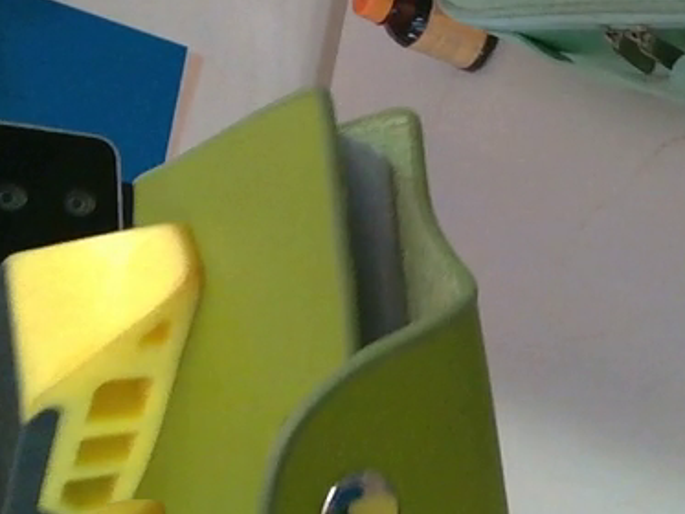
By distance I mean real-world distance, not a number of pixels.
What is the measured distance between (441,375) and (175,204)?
0.214 feet

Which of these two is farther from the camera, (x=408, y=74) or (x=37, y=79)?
(x=37, y=79)

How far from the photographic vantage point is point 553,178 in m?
0.43

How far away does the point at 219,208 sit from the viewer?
12.7 centimetres

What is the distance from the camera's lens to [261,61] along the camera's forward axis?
2.447 ft

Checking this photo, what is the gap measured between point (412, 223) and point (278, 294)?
0.91 inches

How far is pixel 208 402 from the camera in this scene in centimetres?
12.8

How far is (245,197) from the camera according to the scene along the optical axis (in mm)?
119

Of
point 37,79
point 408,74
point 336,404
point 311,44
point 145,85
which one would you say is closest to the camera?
point 336,404

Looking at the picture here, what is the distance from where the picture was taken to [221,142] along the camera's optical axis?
0.407 ft

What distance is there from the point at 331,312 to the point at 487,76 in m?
0.44

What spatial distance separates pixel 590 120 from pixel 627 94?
27 millimetres

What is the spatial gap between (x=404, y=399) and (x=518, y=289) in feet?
1.17

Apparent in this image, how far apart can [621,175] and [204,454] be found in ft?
1.06

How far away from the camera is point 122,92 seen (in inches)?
26.86

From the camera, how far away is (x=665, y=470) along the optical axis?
0.33 meters

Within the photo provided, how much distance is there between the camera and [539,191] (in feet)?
1.45

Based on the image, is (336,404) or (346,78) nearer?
(336,404)

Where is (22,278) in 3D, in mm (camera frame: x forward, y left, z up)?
(141, 59, -4)

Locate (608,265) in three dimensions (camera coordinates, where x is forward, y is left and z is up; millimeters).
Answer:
(383, -146, -4)

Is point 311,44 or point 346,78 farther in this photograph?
point 311,44

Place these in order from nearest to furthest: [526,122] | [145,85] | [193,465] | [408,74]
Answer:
[193,465]
[526,122]
[408,74]
[145,85]

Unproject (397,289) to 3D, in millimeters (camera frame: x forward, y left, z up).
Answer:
(108, -8, -5)
